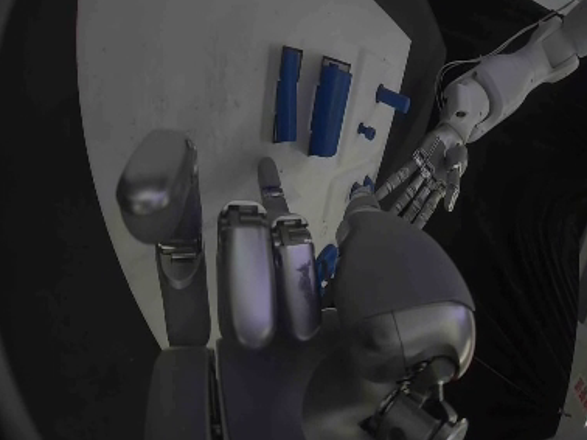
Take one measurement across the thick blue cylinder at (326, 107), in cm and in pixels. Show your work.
Actual span ≈ 2.7 cm
Opposite edges: (313, 105), (344, 111)
Apparent span = √((344 − 313)² + (111 − 105)²) = 32 px
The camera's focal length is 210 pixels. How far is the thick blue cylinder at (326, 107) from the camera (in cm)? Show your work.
Distance from the camera = focal length × actual span ÷ apparent span = 210 × 2.7 ÷ 32 = 17.7 cm
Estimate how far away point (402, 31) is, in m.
0.291
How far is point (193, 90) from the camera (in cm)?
11.0
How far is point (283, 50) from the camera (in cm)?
13.9
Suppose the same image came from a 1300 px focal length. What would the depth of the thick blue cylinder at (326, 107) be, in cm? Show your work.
Distance from the camera = focal length × actual span ÷ apparent span = 1300 × 2.7 ÷ 32 = 109.7 cm
